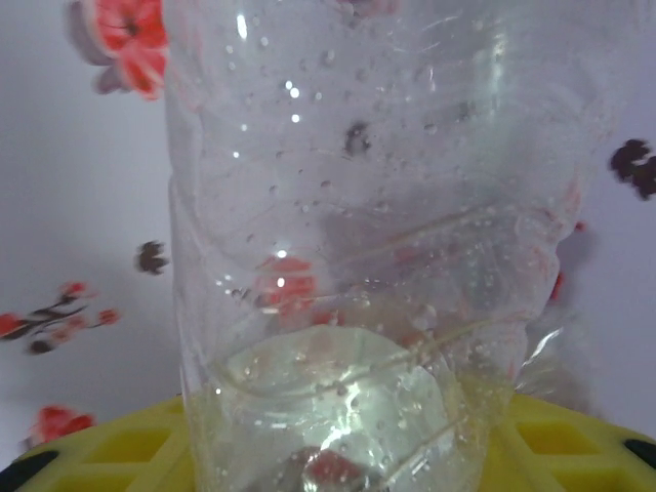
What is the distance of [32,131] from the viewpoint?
354 mm

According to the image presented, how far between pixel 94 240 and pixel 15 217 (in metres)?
0.069

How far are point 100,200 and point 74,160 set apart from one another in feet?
0.144

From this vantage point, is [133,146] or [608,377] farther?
[608,377]

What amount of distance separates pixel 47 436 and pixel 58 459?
0.569m

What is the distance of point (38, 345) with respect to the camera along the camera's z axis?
44.1cm

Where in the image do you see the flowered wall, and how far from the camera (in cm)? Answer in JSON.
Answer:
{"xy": [72, 154], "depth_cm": 37.2}

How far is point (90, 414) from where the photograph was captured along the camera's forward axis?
503mm

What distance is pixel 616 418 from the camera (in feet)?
1.494

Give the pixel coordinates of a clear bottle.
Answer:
(343, 256)

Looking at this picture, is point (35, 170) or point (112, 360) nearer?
point (35, 170)

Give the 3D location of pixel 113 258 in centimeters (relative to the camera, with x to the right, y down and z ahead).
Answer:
(-23.5, 1.3, 42.8)

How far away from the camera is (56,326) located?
43.8 cm

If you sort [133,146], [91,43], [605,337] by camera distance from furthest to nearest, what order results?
[605,337], [133,146], [91,43]

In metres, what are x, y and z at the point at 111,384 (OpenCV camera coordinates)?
(-0.275, 0.173, 0.495)

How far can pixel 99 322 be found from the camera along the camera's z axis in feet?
1.488

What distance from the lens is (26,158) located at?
1.184 feet

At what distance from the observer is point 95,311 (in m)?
0.447

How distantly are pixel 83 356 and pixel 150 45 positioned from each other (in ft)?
1.156
